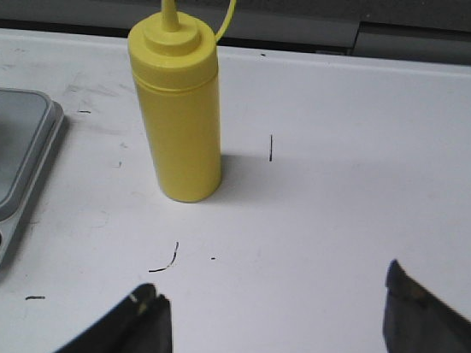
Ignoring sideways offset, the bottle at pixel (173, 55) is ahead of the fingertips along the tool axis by 197 mm.
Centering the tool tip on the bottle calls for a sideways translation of 67 mm left.
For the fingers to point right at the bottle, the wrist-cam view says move up.
